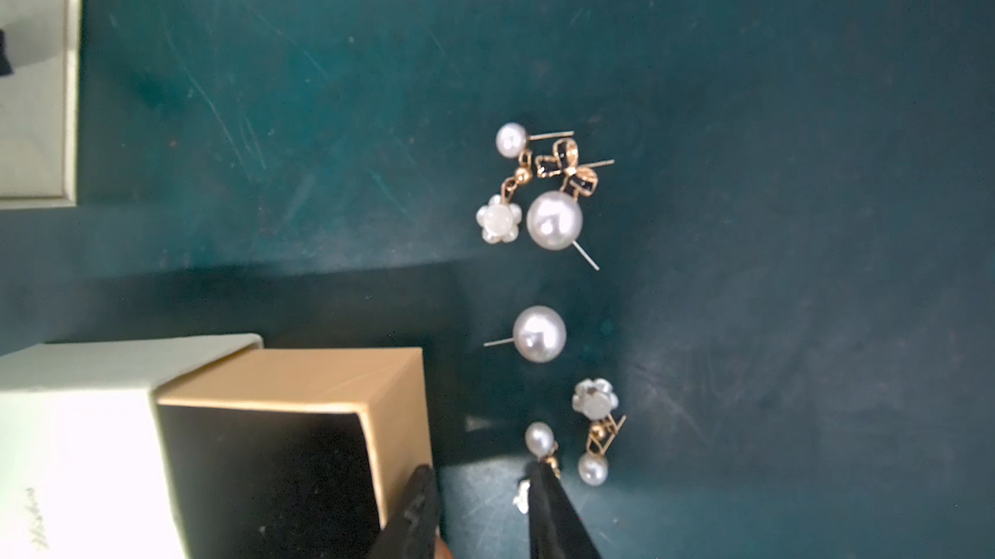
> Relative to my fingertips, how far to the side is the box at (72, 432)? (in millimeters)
98 millimeters left
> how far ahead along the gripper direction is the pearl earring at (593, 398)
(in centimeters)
2.0 centimeters
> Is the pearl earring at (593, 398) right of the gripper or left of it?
right
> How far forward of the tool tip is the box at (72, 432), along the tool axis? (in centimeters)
0.7 centimeters
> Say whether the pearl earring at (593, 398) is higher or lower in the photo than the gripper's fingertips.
higher
